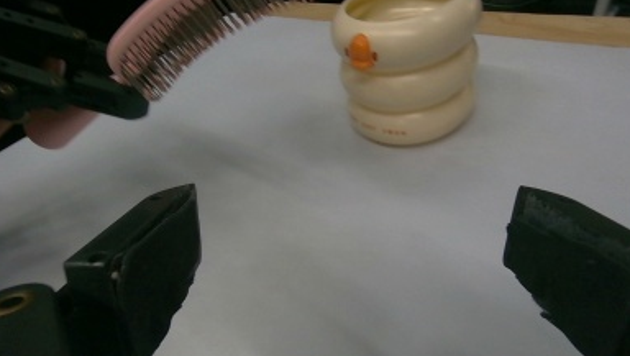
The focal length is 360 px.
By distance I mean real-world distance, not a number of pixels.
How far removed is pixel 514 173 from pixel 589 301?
0.19 meters

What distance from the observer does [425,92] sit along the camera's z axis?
241mm

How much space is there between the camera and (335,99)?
35.6cm

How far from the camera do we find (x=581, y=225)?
67 mm

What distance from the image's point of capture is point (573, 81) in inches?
11.30

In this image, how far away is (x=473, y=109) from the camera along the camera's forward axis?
0.29 m

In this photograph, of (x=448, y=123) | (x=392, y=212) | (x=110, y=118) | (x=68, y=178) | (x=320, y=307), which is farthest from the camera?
(x=110, y=118)

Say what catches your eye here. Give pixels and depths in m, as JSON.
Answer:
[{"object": "bristles", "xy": [207, 28], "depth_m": 0.186}]

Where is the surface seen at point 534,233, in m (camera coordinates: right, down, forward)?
(0.048, 0.012, 0.078)

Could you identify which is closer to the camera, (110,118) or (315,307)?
(315,307)

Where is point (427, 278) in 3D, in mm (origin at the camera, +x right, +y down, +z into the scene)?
(64, 57, 202)

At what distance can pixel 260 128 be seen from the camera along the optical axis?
35.2cm

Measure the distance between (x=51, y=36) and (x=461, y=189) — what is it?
0.887 ft

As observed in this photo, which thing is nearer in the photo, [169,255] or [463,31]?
[169,255]

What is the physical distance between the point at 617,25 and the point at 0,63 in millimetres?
507

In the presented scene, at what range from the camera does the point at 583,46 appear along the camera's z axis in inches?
12.43

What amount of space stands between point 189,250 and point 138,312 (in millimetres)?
19

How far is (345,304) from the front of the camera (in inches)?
8.00
